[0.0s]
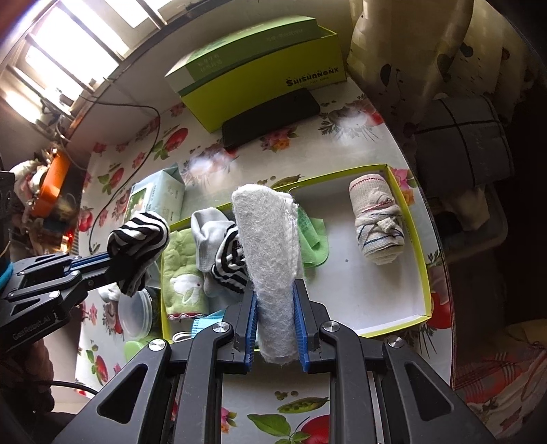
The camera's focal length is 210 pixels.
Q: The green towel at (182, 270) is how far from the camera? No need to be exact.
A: 23 cm.
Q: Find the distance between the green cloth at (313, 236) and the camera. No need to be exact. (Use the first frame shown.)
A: 21 cm.
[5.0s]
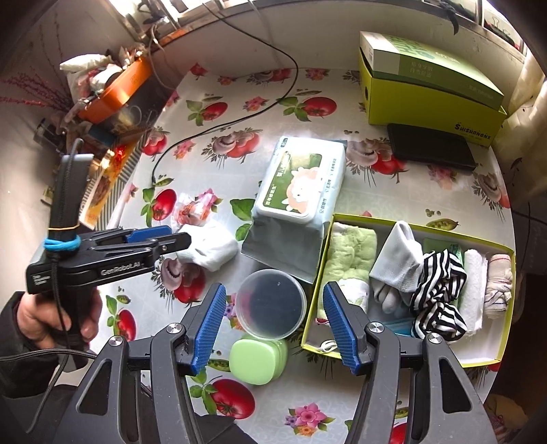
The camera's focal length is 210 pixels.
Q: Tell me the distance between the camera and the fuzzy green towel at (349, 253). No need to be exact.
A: 21 cm.
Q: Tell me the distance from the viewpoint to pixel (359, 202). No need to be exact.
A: 26 cm.
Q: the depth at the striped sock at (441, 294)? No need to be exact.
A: 16 cm.
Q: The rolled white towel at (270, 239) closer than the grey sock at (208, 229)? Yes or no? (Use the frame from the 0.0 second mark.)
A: Yes.
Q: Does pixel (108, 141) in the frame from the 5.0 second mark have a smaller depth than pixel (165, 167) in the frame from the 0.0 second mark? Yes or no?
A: No.
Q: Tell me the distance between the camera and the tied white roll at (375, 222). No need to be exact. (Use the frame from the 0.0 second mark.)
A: 16 cm.
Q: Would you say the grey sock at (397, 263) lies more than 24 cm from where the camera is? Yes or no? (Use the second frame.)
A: No.
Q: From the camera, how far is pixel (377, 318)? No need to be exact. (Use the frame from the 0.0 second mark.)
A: 17 cm.
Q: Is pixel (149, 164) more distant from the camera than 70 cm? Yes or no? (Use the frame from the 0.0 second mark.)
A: No.
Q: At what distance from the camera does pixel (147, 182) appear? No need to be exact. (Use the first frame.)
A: 27 cm.
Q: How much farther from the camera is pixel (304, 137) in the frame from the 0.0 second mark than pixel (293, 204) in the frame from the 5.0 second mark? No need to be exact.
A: 6 cm.
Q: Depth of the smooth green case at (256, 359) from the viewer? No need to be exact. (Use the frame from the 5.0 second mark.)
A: 17 cm.
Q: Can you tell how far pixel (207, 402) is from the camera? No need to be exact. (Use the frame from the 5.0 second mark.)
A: 22 cm.
